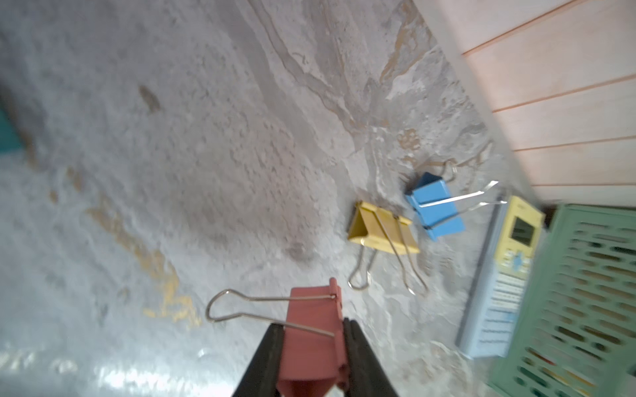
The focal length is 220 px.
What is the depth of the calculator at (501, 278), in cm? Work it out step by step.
Actual size ≈ 15.9 cm
Endpoints: (479, 357), (524, 200)
Size in pixels = √((524 − 479)² + (357 − 200)²) = 163 px
Distance from the camera = focal length × actual size ÷ size in pixels = 220 × 15.9 ÷ 163 = 21.5 cm
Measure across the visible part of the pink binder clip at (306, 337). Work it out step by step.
Actual size ≈ 2.3 cm
Endpoints: (284, 337), (344, 337)
Size in pixels = 344 − 284 = 60 px
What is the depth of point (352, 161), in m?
0.15
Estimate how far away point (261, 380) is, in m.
0.06
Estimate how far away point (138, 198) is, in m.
0.10
